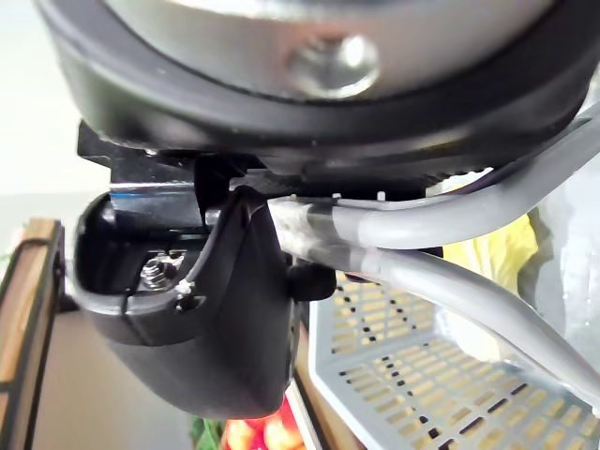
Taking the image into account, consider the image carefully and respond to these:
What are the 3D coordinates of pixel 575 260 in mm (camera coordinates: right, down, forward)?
(222, 26, 231)

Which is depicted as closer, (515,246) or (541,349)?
(541,349)

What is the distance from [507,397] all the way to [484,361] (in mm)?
44

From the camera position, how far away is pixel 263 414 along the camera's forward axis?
8.5 cm

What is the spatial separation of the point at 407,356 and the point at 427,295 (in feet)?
0.913

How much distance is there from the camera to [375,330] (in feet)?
1.037

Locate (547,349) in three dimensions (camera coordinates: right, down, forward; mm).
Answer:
(64, 32, 74)

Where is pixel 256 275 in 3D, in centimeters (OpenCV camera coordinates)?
(-1.2, 1.2, 7.1)

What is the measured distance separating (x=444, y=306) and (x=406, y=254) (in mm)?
16

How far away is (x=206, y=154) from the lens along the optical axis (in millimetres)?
61

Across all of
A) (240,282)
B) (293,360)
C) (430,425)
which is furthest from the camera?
(430,425)

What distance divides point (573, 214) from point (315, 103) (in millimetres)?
280

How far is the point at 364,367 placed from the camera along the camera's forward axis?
0.973 feet

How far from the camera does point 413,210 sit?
68 millimetres

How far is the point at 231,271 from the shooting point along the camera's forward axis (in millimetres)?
61

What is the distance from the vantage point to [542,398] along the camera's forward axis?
9.31 inches

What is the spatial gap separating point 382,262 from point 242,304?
3.7 centimetres

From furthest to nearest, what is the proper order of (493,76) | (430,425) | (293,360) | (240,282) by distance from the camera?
(430,425), (293,360), (240,282), (493,76)

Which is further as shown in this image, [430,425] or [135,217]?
[430,425]

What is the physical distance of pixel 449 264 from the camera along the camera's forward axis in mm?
72

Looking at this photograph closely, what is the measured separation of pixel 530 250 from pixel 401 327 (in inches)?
5.99

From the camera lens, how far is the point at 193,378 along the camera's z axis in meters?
0.065

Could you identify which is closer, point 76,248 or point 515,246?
point 76,248
